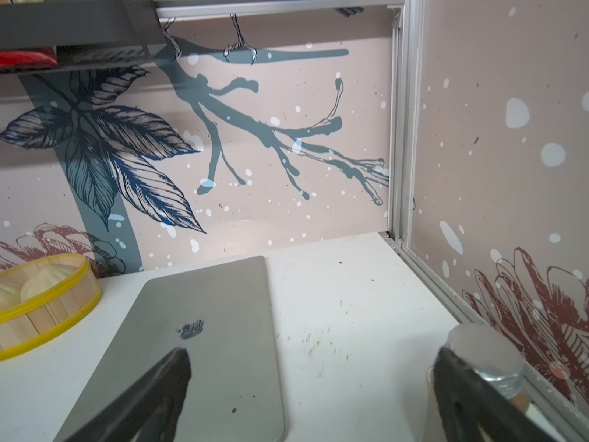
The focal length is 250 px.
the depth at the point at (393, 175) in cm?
55.4 cm.
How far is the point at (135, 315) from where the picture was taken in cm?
38.9 cm.
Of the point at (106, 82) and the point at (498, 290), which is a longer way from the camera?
The point at (106, 82).
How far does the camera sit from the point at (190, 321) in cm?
36.0 cm.
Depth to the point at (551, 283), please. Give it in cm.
27.2 cm.
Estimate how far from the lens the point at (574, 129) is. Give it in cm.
22.6 cm.
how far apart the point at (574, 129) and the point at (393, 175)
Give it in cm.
33.1 cm.
